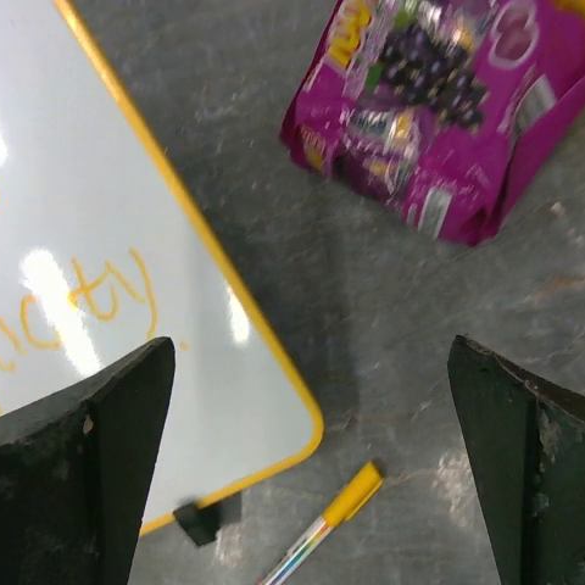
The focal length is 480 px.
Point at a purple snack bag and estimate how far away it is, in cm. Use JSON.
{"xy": [433, 104], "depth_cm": 26.4}
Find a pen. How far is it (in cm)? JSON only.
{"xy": [367, 482], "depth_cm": 28.0}
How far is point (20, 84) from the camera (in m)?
0.20
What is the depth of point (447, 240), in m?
0.29
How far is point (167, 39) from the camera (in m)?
0.38
